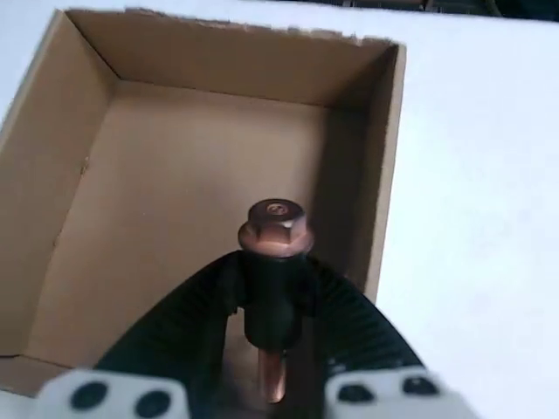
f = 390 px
**what's the real distance pixel 332,240 to the cardboard box @ 83,183
I need it in millimetres. Leave out the unit.**
143

**camera distance: pixel 506,150 less than the copper bolt @ 277,229?**
no

**I'm checking: the cardboard box @ 83,183 further than 500 mm from the camera?**
no

**Camera distance of pixel 332,240? I need it in millimetres. Leave out the unit.**
203

**Estimate the real-world distance between the copper bolt @ 277,229 and pixel 369,105. I need it in millimetres. Leave out the unit.**
131

